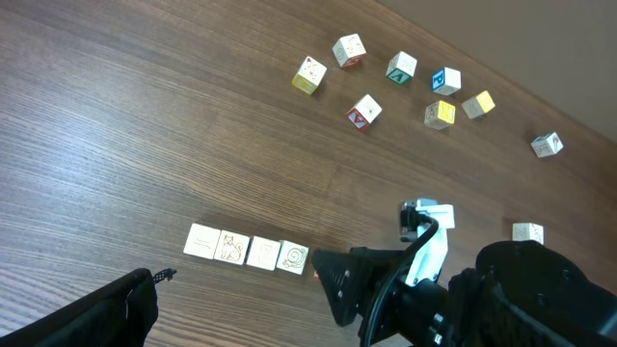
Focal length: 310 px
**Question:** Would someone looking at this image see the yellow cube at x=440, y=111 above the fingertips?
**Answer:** Yes

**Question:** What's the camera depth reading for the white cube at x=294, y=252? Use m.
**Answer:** 0.341 m

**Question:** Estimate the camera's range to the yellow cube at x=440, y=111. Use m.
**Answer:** 0.452 m

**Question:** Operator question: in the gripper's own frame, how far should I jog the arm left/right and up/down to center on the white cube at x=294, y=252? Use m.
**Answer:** Left: 0.016 m, then down: 0.154 m

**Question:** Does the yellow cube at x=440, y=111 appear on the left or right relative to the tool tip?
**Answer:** Right

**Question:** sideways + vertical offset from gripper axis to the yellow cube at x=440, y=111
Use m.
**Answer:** Right: 0.189 m, then down: 0.045 m

